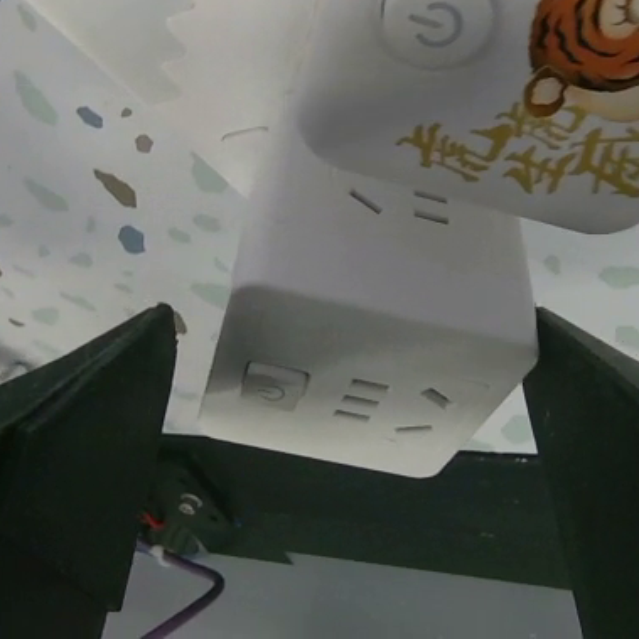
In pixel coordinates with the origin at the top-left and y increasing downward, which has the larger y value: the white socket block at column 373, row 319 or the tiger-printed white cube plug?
the white socket block
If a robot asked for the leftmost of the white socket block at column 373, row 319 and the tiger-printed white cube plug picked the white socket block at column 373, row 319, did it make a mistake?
no
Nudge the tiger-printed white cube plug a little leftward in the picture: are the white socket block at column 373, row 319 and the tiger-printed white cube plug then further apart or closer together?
closer together
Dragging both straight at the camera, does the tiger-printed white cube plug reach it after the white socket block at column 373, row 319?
no
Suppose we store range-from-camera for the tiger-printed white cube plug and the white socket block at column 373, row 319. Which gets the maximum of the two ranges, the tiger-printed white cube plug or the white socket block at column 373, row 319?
the white socket block
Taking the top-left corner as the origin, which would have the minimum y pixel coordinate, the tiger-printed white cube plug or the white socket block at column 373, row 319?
the tiger-printed white cube plug
